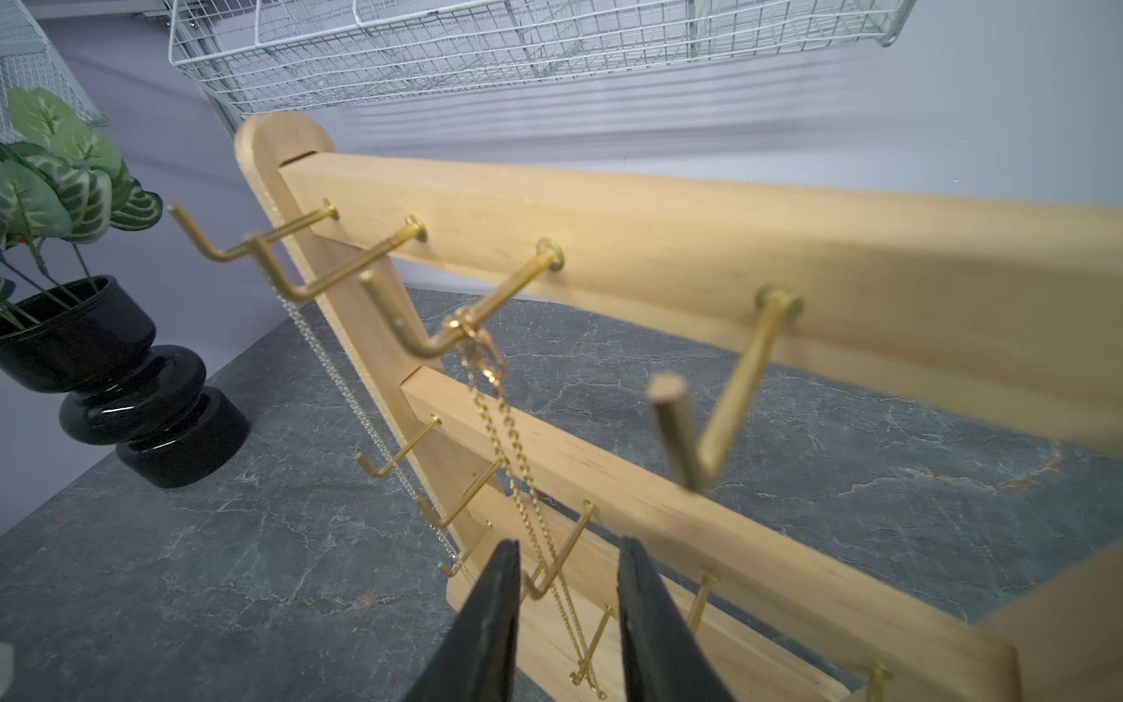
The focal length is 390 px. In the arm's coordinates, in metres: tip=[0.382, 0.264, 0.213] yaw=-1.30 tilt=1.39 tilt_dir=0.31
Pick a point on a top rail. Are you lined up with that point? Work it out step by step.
Top rail: at (668, 242)
Going straight down, the gripper lands: below the picture
Error right in the picture ≈ 0.028 m
Error up in the picture ≈ 0.011 m
Picture right, in the arm's axes = (cos(yaw), sin(yaw)) = (cos(-1.30), sin(-1.30)) = (0.267, -0.964)
Picture up, in the arm's axes = (-sin(yaw), cos(yaw)) = (0.964, 0.267)
Move = error right · picture right + error up · picture up = 0.028 · (0.267, -0.964) + 0.011 · (0.964, 0.267) = (0.018, -0.024) m
Target = tip + move = (0.382, 0.264) + (0.018, -0.024) = (0.400, 0.240) m
Length of the move = √(0.018² + (-0.024)²) = 0.030 m
Lined up (within 0.02 m)? 0.030 ≥ 0.02, so no
